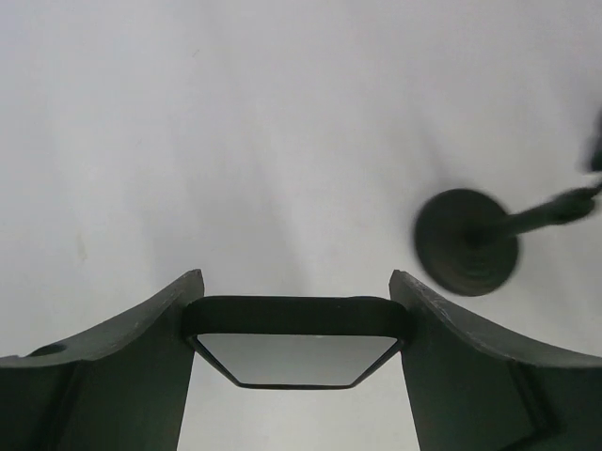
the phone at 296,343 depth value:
4 in
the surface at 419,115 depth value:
16 in
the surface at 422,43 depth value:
17 in
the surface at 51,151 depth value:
14 in
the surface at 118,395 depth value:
3 in
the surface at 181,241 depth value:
14 in
